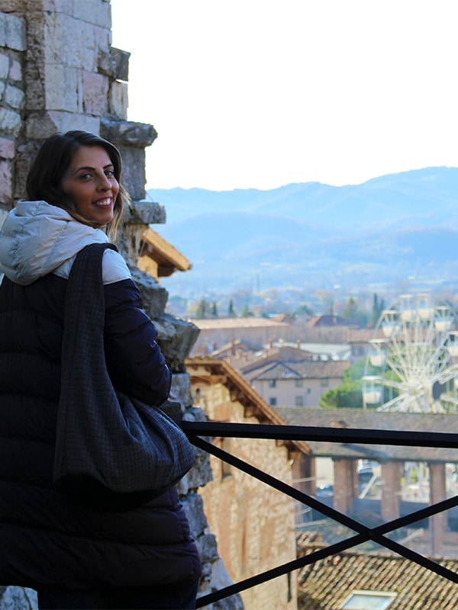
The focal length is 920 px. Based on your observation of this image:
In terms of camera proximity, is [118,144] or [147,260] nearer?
[118,144]

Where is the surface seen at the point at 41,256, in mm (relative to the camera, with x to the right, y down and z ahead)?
(-363, -94, 1790)

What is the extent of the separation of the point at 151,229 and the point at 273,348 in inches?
1947

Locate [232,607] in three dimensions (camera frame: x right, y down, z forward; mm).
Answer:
(15, 1331, 4059)

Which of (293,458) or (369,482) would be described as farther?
(369,482)

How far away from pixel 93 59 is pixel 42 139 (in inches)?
19.1

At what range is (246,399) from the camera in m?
14.4

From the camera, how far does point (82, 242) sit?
181cm

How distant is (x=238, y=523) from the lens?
14250 millimetres

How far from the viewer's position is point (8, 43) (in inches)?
149

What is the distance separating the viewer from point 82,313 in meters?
1.71

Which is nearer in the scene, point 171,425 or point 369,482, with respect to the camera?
point 171,425

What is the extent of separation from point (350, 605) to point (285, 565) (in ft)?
50.2

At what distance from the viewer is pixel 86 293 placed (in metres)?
1.73

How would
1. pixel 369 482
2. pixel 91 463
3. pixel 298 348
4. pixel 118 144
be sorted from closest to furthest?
pixel 91 463 < pixel 118 144 < pixel 369 482 < pixel 298 348

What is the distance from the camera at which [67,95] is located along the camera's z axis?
401cm

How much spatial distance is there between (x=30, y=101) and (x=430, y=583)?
15.2 meters

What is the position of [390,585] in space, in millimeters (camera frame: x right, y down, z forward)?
(3006, 5224, 17188)

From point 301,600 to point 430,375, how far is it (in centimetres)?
2808

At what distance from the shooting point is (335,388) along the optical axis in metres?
57.1

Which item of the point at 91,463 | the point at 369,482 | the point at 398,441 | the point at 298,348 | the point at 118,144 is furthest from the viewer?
the point at 298,348

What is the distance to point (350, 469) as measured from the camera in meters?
37.2

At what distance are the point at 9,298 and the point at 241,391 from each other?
12350 millimetres
